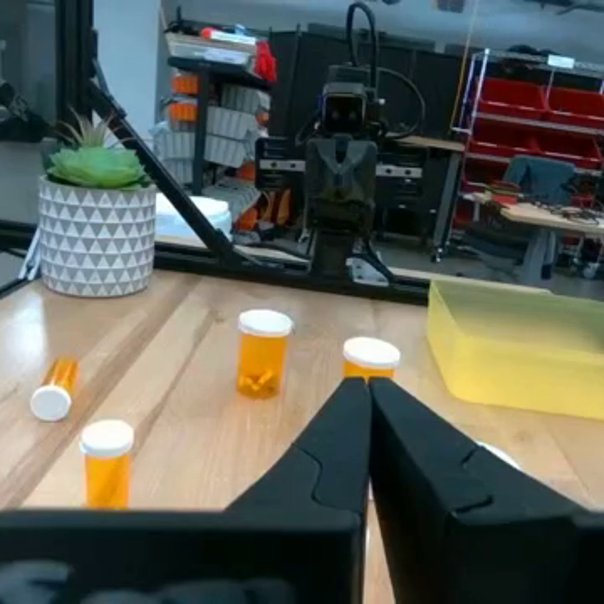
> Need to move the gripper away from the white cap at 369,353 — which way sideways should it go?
Left
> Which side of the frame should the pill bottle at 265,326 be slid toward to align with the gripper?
Right
